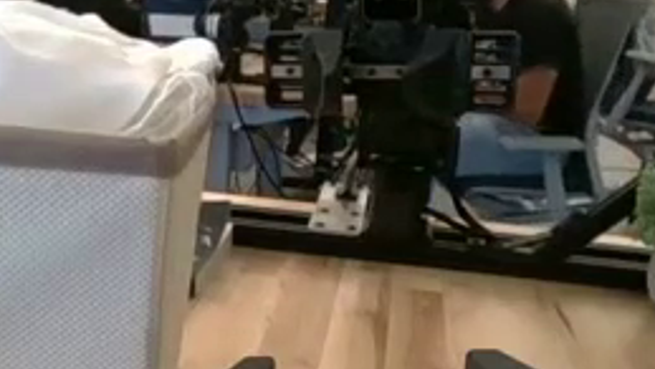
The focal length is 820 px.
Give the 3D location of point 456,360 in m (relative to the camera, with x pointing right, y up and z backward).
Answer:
(0.096, -0.132, -0.607)

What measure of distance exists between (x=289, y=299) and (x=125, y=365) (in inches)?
18.30

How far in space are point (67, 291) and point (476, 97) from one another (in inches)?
16.14

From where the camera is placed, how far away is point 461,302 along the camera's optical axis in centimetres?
73.3

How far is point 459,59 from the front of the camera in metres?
0.57

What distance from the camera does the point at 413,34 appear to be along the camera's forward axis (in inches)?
23.89

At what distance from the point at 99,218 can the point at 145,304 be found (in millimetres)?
29

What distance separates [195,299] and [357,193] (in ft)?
0.95

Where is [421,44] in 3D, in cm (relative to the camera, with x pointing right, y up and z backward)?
(6.6, 9.9, -59.5)

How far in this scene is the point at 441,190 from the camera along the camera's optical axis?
90.7cm

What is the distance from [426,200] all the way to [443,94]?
23.4 centimetres

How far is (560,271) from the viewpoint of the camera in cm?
82.6

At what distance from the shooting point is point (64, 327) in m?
0.23

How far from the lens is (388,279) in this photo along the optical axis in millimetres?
775

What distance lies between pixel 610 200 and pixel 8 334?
2.250 ft

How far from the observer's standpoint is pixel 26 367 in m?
0.23

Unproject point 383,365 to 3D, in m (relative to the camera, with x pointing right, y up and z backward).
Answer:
(0.040, -0.132, -0.590)

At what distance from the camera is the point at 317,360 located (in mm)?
584
